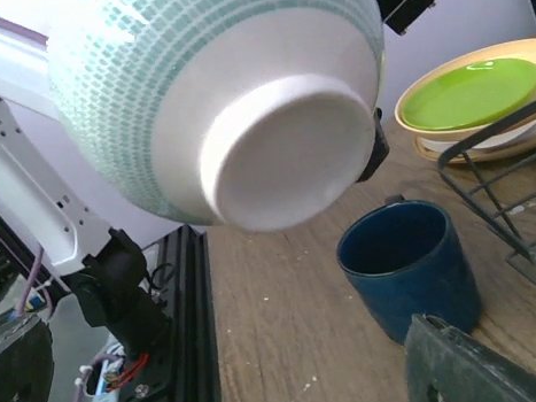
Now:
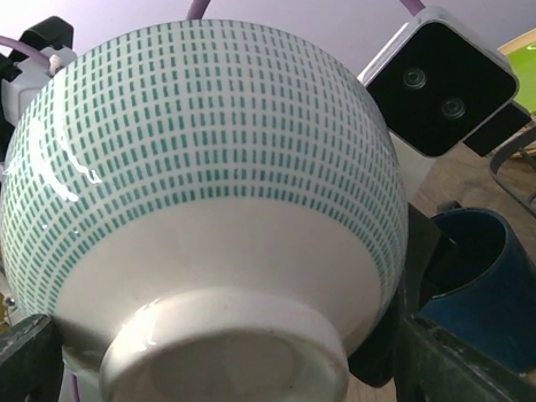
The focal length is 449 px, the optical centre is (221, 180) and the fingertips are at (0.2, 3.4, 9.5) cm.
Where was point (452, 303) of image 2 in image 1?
[395, 280]
